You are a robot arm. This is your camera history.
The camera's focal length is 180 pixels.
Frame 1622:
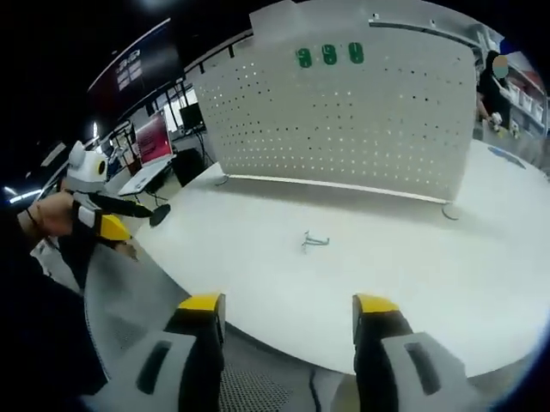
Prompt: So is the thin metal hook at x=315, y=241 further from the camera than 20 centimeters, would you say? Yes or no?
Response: yes

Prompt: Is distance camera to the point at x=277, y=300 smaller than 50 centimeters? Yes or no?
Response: yes

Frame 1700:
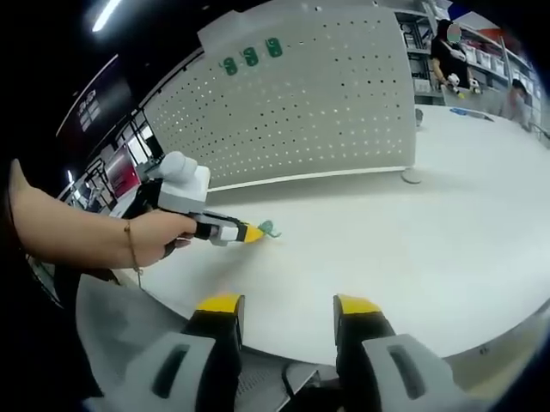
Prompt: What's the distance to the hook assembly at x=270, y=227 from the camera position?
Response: around 33.6 centimeters

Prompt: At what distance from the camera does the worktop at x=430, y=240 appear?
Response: around 21.0 centimeters

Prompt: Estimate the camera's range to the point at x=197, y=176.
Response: around 21.7 centimeters

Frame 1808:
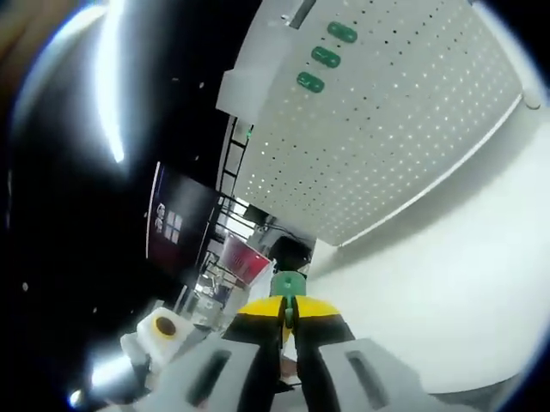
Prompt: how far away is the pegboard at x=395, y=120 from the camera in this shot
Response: around 23.2 centimeters

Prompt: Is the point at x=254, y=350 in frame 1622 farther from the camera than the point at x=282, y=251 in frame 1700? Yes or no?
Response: no

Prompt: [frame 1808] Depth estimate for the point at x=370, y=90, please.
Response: around 21.1 centimeters

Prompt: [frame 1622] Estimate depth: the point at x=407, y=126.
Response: around 26.6 centimeters

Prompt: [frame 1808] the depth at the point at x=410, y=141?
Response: around 24.7 centimeters

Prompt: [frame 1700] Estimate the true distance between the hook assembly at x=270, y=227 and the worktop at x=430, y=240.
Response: around 27.8 centimeters

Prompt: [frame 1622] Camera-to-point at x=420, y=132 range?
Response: around 25.8 centimeters

